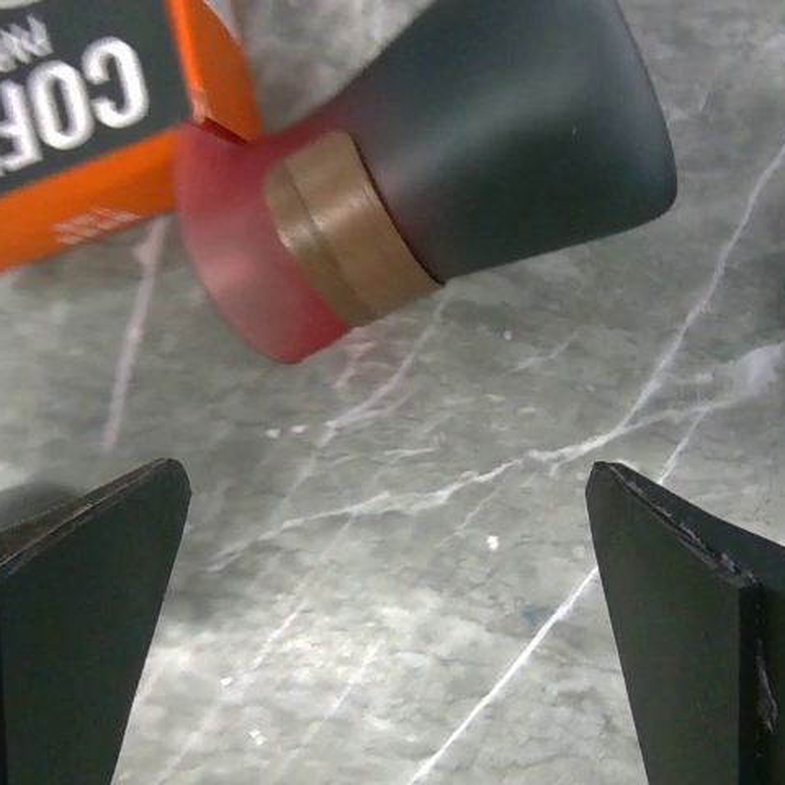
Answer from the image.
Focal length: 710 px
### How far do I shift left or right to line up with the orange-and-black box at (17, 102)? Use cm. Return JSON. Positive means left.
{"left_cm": 13.0}

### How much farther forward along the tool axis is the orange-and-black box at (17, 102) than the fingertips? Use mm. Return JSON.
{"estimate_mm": 146}

